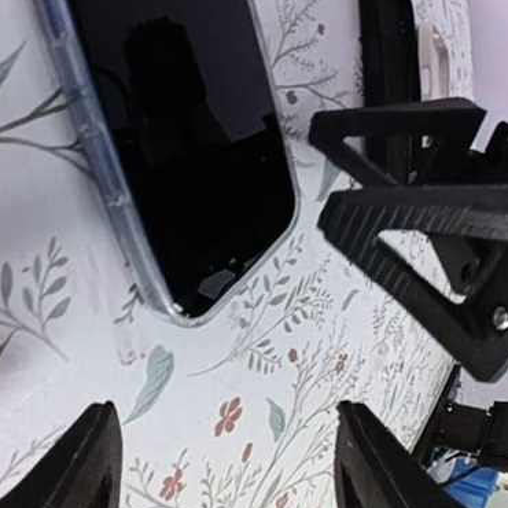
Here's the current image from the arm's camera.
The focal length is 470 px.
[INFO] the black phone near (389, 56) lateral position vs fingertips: Right by 9.2 cm
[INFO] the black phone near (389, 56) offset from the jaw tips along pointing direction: 19.6 cm
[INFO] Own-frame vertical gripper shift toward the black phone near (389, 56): Up
